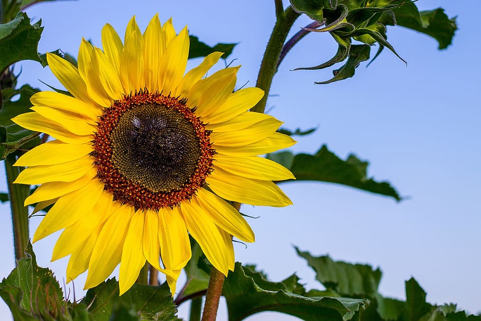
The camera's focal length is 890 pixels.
**Question:** wondering how long the yellow petal at pixel (x=132, y=253) is
In centimetres, please. No need to be exact. Digits only.
**Answer:** 5

**Question:** The brown disc florets: how wide? In centimetres, please. No need to be exact. Digits only.
**Answer:** 8

**Question:** Along the viewing direction, how far away is the brown disc florets? In centimetres, please. No need to be exact. Digits only.
**Answer:** 58

**Question:** How far into the scene is the sunflower head at pixel (x=148, y=156), counting from the camera? In centimetres, please. No need to be exact. Digits only.
**Answer:** 58

**Question:** How much distance lies between the flower stalk at pixel (x=274, y=53) and the green stem at pixel (x=17, y=207), point to point? In centimetres, please. No need to be exact. Digits only.
**Answer:** 22

**Question:** What does the sunflower head at pixel (x=148, y=156) measure across? In centimetres, please. No need to be exact. Digits only.
**Answer:** 18

**Question:** What is the true 3D distance from the yellow petal at pixel (x=132, y=253) to the sunflower head at pixel (x=148, y=156)? In centimetres, please. No need to be exact. Digits only.
**Answer:** 6

**Question:** Depth of the flower stalk at pixel (x=274, y=53) from the viewer? In centimetres, please. No need to be exact. Digits only.
**Answer:** 59

